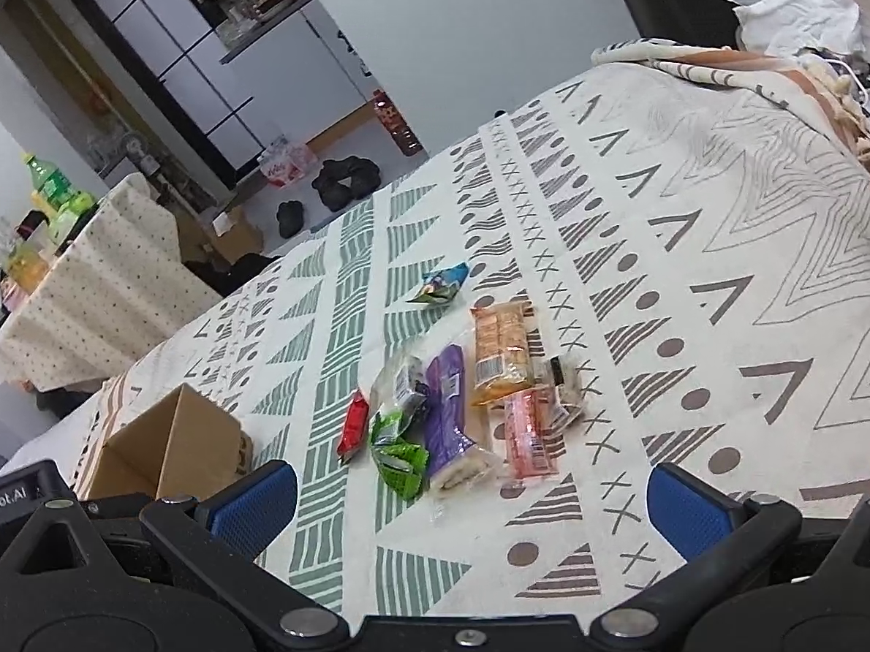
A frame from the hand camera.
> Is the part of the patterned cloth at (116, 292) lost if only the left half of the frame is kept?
no
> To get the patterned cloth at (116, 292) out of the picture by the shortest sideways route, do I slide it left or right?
left
